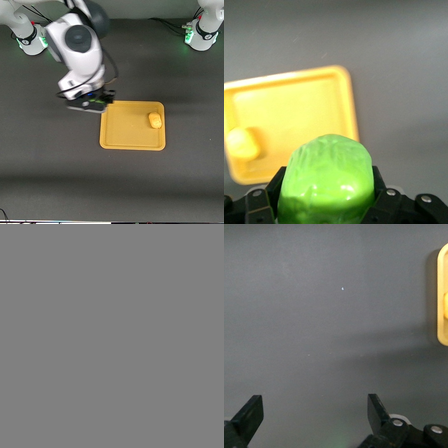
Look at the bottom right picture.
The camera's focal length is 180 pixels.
The depth of the spot at column 376, row 233 is 47 cm.
The spot at column 410, row 436 is at a depth of 10 cm.
The z-distance from the camera to the spot at column 258, row 234 is 48 cm.
